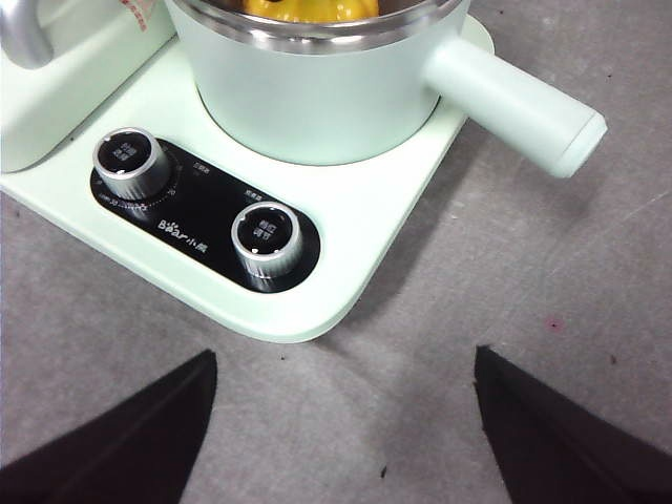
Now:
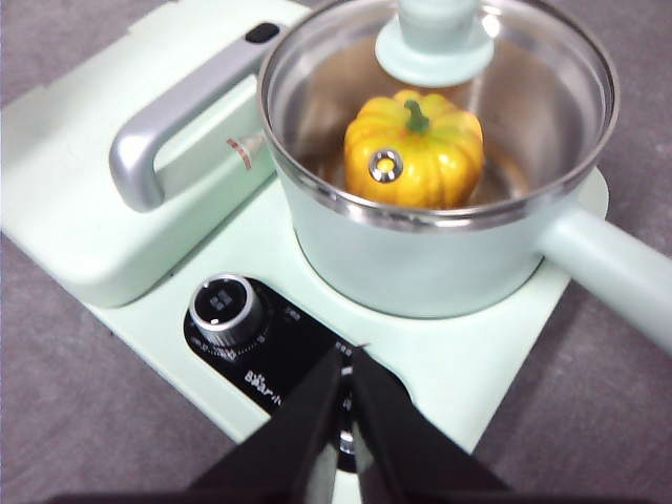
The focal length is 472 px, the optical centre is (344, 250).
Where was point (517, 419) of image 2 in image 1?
[417, 257]
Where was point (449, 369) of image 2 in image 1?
[352, 205]
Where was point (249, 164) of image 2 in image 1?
[143, 23]
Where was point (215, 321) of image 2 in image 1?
[122, 171]
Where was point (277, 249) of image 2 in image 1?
[182, 110]
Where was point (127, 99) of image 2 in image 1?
out of view
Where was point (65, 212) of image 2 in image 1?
out of view
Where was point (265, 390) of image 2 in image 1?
[179, 234]
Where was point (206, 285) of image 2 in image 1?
[107, 139]
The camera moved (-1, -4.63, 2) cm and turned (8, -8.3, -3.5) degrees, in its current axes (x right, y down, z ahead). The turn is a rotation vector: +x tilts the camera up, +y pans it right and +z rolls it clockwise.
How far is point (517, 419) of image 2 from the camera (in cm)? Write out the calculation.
Match in image 1: (417, 257)
Lens distortion: small
With the camera's turn undone = (417, 257) rotated by (-8, 8.3, 3.5) degrees = (488, 332)
Parallax in y = 332 - 419 = -87 px
Pixels from centre = 332 - 250 = 82 px
Depth = (focal length * move down - pixels from centre * move ahead) / parallax = (472 * (-4.63) - 82 * 2) / (-87) = (-2185.36 - 164) / (-87) = -2349.36 / (-87) = 27.0 cm
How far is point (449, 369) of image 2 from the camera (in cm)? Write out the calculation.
Match in image 1: (352, 205)
Lens distortion: small
With the camera's turn undone = (352, 205) rotated by (-8, 8.3, 3.5) degrees = (422, 274)
Parallax in y = 274 - 369 = -95 px
Pixels from centre = 274 - 250 = 24 px
Depth = (focal length * move down - pixels from centre * move ahead) / parallax = (472 * (-4.63) - 24 * 2) / (-95) = (-2185.36 - 48) / (-95) = -2233.36 / (-95) = 23.5 cm
